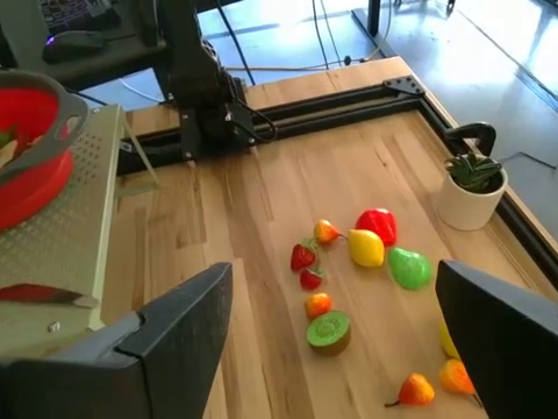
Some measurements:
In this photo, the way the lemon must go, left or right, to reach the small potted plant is right.
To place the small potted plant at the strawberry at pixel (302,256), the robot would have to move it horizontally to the left in the image.
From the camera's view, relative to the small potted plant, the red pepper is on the left.
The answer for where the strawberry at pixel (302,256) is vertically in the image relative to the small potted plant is down.
